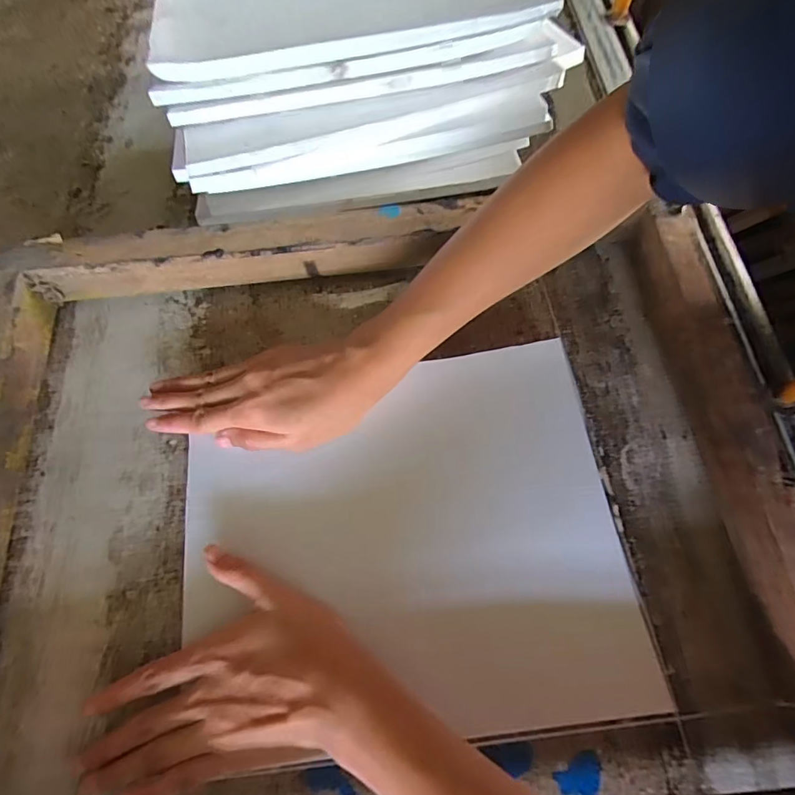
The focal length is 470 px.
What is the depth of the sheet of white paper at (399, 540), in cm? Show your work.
Edge pixels: (182, 635), (653, 638)
Real size ≈ 29.4 cm
Apparent size = √((653 - 182)² + (638 - 635)²) = 471 px
Depth = focal length × real size / apparent size = 470 × 29.4 / 471 = 29.3 cm
